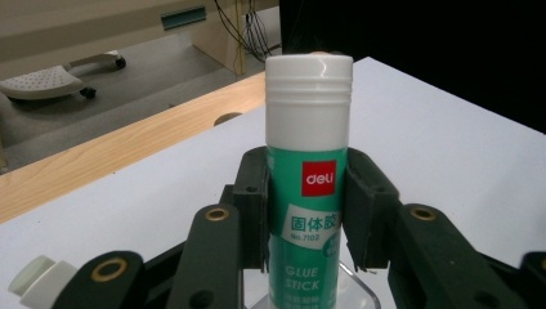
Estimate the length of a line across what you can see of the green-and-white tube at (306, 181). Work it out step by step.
Actual span ≈ 2.2 cm
Endpoints: (272, 181), (343, 181)
Span in the image = 343 - 272 = 71 px
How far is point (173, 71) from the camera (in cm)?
171.4
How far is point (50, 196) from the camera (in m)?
0.28
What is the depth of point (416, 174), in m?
0.28
